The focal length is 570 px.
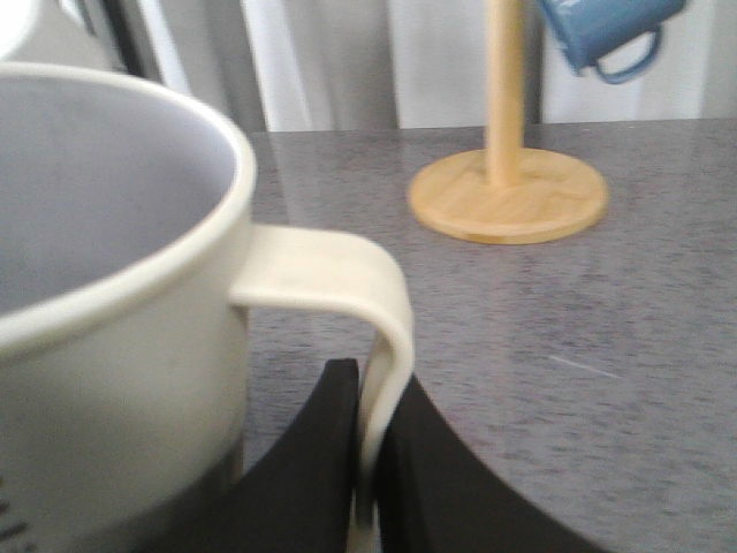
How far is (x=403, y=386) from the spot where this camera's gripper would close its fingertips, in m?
0.032

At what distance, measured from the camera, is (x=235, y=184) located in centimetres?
7.6

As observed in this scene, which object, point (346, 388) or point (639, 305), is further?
point (639, 305)

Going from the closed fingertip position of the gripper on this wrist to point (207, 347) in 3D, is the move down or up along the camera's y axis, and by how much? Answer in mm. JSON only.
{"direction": "up", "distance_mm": 21}

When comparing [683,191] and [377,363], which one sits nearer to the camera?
[377,363]

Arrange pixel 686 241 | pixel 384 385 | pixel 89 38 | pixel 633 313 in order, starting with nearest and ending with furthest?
pixel 384 385 → pixel 633 313 → pixel 686 241 → pixel 89 38

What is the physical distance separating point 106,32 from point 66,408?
0.419 meters

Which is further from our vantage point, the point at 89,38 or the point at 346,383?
the point at 89,38

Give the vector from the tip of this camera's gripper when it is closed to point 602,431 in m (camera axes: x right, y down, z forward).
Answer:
(0.092, 0.035, 0.111)

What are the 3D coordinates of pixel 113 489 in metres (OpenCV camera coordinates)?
(-0.033, 0.029, 0.074)

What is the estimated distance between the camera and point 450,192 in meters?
0.391

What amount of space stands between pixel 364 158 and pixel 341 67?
11.8 cm

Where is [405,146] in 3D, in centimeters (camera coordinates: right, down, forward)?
(3.6, -10.1, 49.6)

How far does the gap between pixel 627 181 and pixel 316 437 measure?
383 millimetres

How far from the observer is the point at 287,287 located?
7.6cm

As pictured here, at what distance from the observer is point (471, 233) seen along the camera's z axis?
1.154ft

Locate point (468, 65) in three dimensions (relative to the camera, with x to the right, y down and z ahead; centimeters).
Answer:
(8.9, -16.9, 48.9)

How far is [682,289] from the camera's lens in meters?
0.295

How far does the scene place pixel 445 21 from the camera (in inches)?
18.74

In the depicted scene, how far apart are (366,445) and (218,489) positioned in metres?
0.029

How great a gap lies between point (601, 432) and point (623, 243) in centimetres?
14.8

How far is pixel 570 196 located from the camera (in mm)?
370

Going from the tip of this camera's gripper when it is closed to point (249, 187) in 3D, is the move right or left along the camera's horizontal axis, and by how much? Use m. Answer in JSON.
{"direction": "left", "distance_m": 0.018}

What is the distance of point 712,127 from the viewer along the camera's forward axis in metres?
0.466

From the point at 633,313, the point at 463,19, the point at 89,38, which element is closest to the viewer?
the point at 633,313

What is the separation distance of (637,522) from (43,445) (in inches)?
7.75

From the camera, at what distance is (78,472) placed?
0.223 ft
